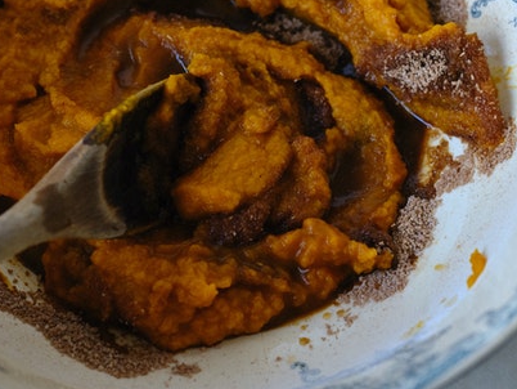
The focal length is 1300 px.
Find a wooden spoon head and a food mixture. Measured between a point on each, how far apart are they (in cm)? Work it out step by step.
Wooden spoon head: pixel (100, 177), depth: about 40.9 cm
Food mixture: pixel (239, 112), depth: about 45.4 cm
Difference in the image plane: about 5.0 cm
Depth difference = 45.4 - 40.9 = 4.5 cm
Straight-line distance = sqrt(difference in the image plane^2 + depth difference^2) = sqrt(5.0^2 + 4.5^2) = 6.7 cm
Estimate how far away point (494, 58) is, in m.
0.452
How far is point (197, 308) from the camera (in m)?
0.419
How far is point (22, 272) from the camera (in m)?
0.437
